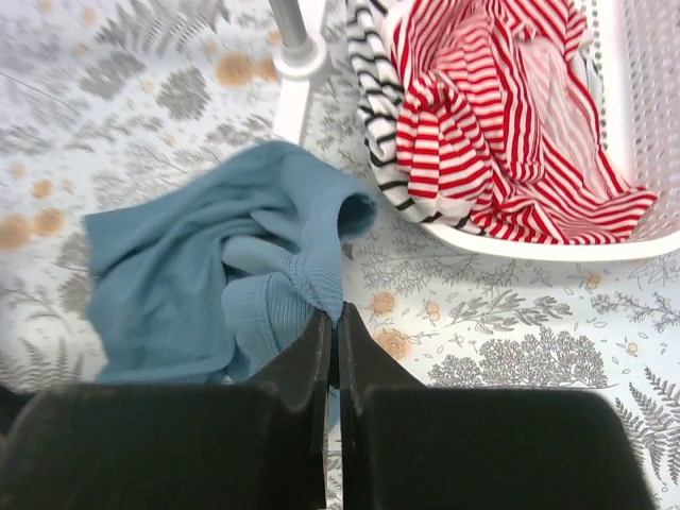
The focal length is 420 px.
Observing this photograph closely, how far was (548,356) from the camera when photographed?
36.4 centimetres

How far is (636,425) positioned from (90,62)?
0.650m

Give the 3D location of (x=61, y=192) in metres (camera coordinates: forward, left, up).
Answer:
(0.433, 0.293, 0.070)

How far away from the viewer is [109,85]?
45.3cm

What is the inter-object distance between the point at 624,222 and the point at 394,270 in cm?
19.4

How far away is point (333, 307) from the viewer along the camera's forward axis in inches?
5.22

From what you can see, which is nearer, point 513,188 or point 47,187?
point 513,188

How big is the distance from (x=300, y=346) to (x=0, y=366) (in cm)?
45.0

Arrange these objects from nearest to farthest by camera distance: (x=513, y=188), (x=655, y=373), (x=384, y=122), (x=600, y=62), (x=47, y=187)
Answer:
(x=384, y=122), (x=513, y=188), (x=655, y=373), (x=600, y=62), (x=47, y=187)

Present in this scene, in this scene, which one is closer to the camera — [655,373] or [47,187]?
[655,373]

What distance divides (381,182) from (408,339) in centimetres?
15.3

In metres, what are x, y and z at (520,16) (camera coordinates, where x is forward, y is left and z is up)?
(0.381, -0.166, 0.224)

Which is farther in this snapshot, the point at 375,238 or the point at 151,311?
the point at 151,311

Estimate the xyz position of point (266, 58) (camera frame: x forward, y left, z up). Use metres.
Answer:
(0.442, 0.079, 0.214)

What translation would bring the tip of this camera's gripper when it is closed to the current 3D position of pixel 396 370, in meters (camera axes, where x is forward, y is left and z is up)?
(-0.063, -0.013, -0.004)

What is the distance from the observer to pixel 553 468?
0.030 meters

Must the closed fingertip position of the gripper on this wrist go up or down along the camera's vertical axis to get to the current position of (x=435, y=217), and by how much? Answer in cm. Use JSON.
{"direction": "up", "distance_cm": 5.0}

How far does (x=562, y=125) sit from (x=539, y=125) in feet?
0.133

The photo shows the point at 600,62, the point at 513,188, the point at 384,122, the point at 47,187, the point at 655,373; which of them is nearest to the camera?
the point at 384,122

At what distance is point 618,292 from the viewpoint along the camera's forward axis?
0.369 metres

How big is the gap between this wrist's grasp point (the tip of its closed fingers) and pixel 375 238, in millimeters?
252

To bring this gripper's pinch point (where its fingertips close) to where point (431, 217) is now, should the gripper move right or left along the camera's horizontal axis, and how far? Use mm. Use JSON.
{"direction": "right", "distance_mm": 67}

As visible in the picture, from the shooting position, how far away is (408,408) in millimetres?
33

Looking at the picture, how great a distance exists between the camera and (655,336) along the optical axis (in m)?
0.360

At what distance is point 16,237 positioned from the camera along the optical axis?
0.428 metres

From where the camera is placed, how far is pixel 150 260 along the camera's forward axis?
424 mm

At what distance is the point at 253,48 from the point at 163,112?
0.388ft
